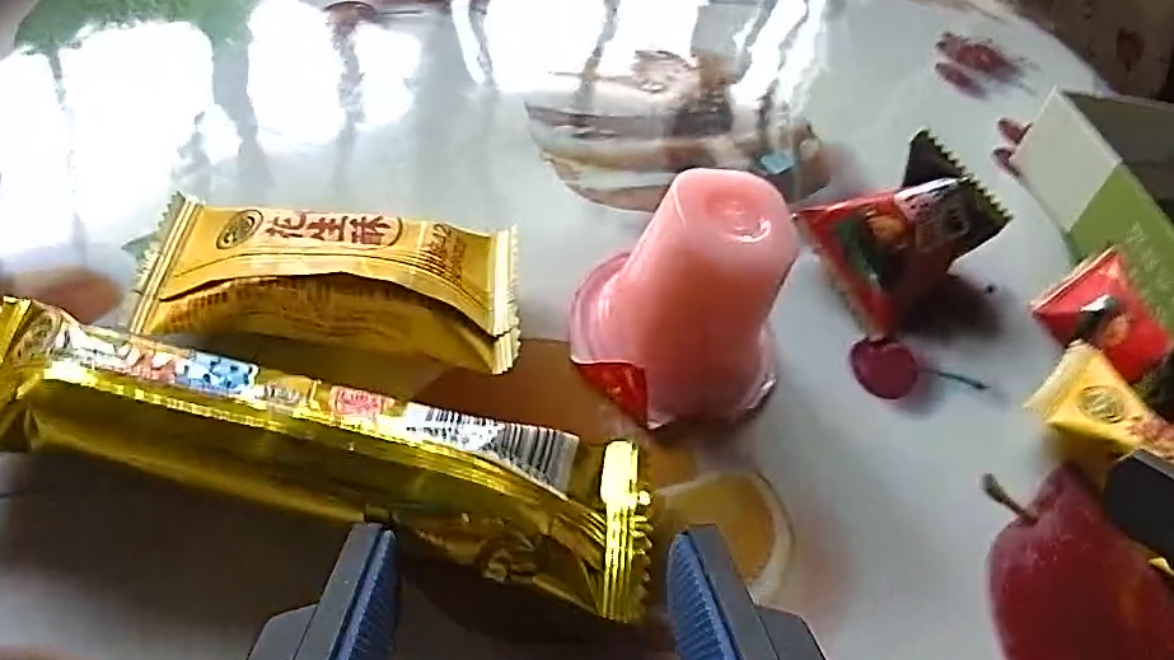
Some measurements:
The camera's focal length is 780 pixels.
1. If you cut the photo vertically between the pink jelly cup and the long gold snack bar, would the long gold snack bar be on the right-hand piece? Format: JSON
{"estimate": "no"}
2. Panning which way, left or right, would be a mistake if you want the gold pastry packet located at column 324, row 284 centred in the shot? Format: JSON
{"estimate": "right"}
3. If you numbered the pink jelly cup and the gold pastry packet located at column 324, row 284 from right to left, which would get number 1: the gold pastry packet located at column 324, row 284 or the pink jelly cup? Format: JSON
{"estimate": "the pink jelly cup"}
4. Rotate this image 180 degrees: would the pink jelly cup then appear higher than the long gold snack bar? Format: JSON
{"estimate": "no"}
5. With the camera held level facing north, which way from centre lies the long gold snack bar, east or west? Format: JSON
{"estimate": "west"}
